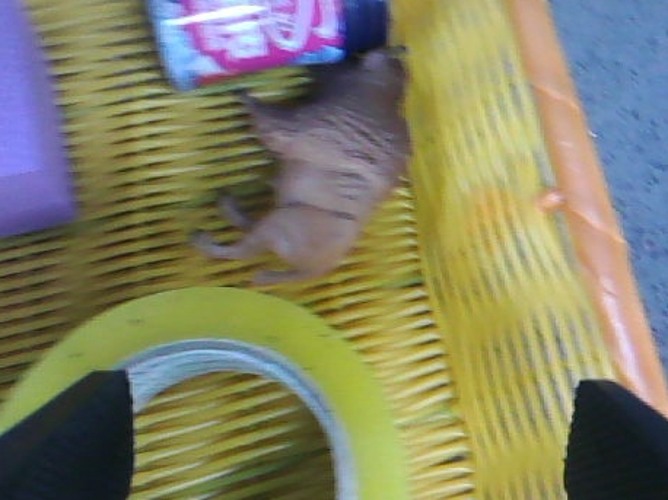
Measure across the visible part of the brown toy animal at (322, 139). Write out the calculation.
Physical size ≈ 8.4 cm
Opposite edges: (270, 283), (353, 58)
Size in pixels = √((353 − 270)² + (283 − 58)²) = 240 px
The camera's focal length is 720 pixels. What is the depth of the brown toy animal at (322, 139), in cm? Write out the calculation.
Depth = focal length × physical size ÷ size in pixels = 720 × 8.4 ÷ 240 = 25.2 cm
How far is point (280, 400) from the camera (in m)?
0.244
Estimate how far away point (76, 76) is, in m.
0.264
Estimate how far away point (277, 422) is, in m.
0.243
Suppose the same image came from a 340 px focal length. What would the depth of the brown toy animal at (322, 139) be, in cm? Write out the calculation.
Depth = focal length × physical size ÷ size in pixels = 340 × 8.4 ÷ 240 = 11.9 cm
